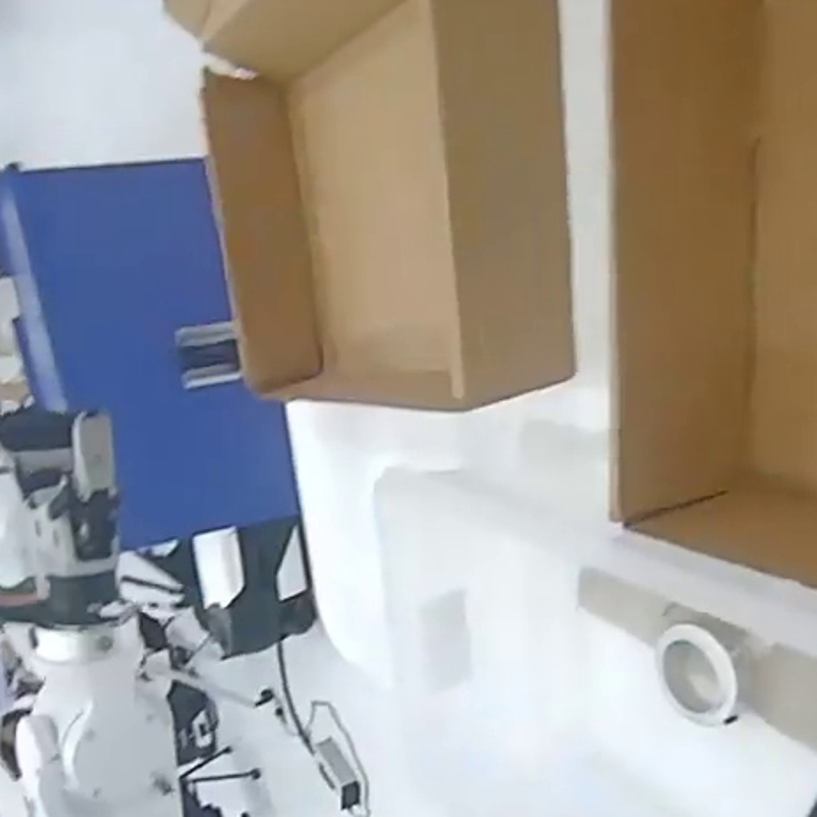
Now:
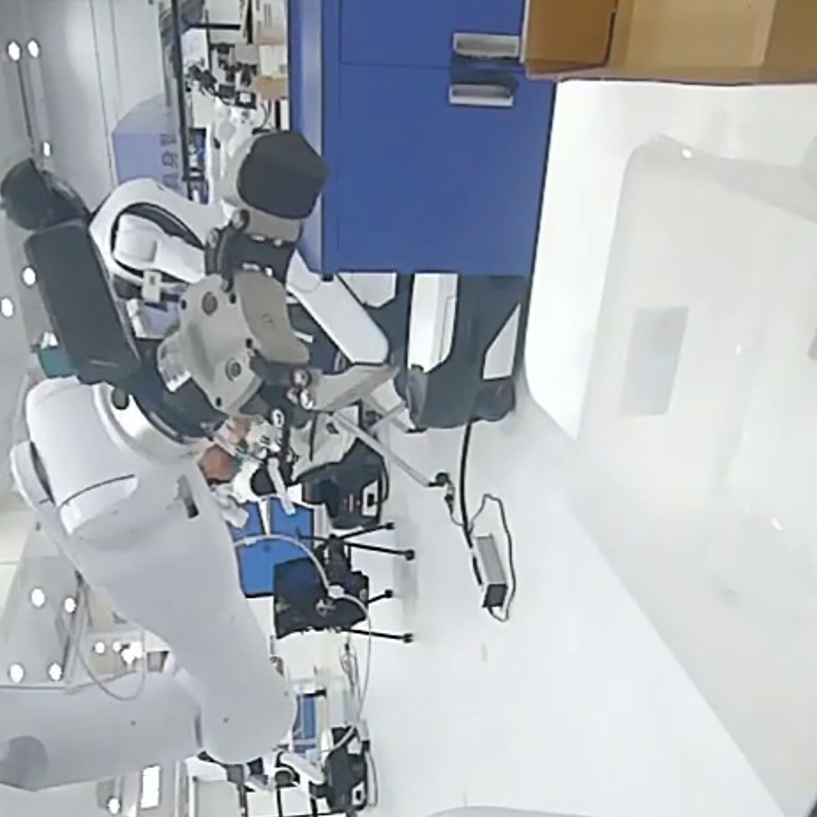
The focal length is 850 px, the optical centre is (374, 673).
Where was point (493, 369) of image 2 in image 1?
[287, 588]
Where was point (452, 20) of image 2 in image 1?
[170, 316]
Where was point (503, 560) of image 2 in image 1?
[349, 759]
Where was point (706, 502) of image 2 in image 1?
[529, 737]
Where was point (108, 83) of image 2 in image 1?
out of view
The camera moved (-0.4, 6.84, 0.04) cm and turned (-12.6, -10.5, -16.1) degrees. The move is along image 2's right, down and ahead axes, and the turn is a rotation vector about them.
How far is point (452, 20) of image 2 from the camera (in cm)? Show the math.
In image 1: (170, 316)
Lens distortion: too large to triangulate
Depth ≈ 119.9 cm
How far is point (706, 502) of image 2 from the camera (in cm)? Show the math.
In image 1: (529, 737)
Lens distortion: small
Corrected for the turn = (529, 737) rotated by (12.6, 10.5, 16.1) degrees = (698, 615)
Disparity in y = 615 − 502 = 113 px
Pixels from centre = 615 − 673 = -58 px
Depth = (focal length × move down − pixels from centre × move ahead) / disparity = (850 × 6.84 − (-58) × 0.04) / 113 = (5814 − (-2.32)) / 113 = 5816.32 / 113 = 51.5 cm
